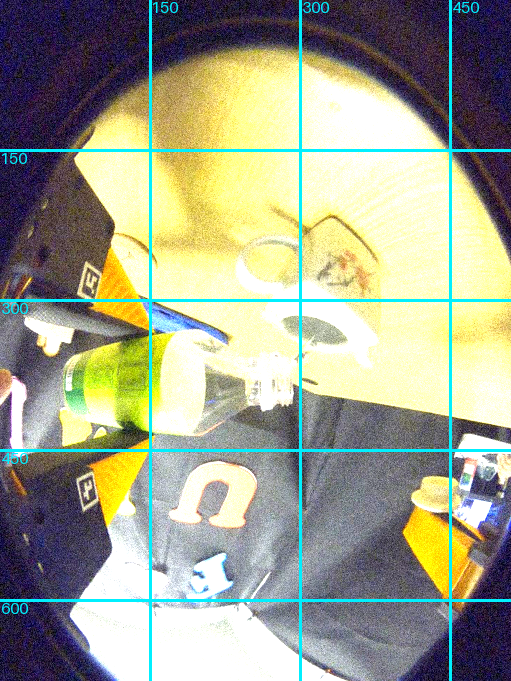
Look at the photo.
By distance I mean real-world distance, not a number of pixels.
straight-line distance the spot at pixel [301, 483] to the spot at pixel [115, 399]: 100.0 centimeters
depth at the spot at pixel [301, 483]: 84.5 centimeters
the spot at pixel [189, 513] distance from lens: 60.5 centimeters
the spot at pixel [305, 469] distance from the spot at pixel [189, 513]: 58.1 centimeters
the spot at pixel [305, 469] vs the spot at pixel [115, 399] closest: the spot at pixel [115, 399]
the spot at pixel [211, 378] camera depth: 11.3 centimeters
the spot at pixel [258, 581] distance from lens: 74.1 centimeters
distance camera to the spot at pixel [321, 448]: 88.7 centimeters
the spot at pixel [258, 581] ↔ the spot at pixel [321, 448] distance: 92.6 centimeters
